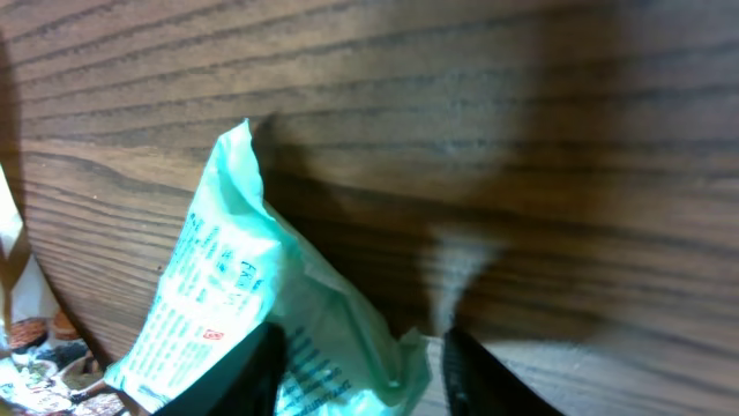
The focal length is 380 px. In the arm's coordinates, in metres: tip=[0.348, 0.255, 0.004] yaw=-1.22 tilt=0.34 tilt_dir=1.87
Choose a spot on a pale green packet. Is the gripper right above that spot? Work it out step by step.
Pale green packet: at (247, 275)
Going straight down, the gripper lands at: (365, 344)
Gap right in the picture ~ -0.029 m
Gap up in the picture ~ 0.016 m
Picture right, in the arm's axes = (cos(yaw), sin(yaw)) = (cos(-1.22), sin(-1.22)) = (0.344, -0.939)
Picture up, in the arm's axes = (-sin(yaw), cos(yaw)) = (0.939, 0.344)
Move = gap right * picture right + gap up * picture up = -0.029 * (0.344, -0.939) + 0.016 * (0.939, 0.344) = (0.005, 0.033) m
Goal = tip + move = (0.348, 0.255) + (0.005, 0.033) = (0.353, 0.288) m
Distance to move = sqrt(0.005**2 + 0.033**2) = 0.033 m
Lined up (within 0.02 m)? 0.033 >= 0.02, so no
